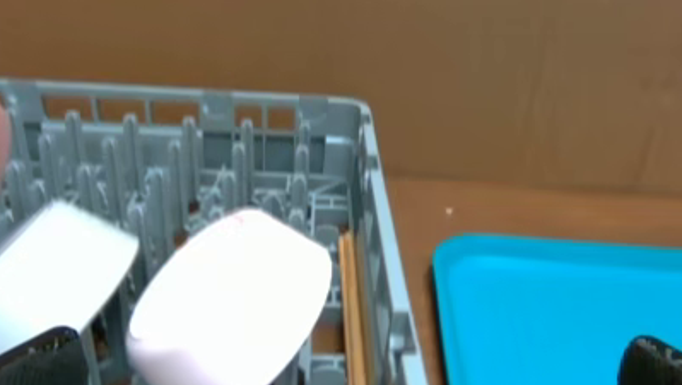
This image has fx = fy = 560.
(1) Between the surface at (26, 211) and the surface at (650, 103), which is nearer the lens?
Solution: the surface at (26, 211)
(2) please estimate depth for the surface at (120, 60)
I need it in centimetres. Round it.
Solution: 61 centimeters
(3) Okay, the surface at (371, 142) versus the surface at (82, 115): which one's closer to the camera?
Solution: the surface at (371, 142)
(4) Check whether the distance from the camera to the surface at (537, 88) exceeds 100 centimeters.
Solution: no
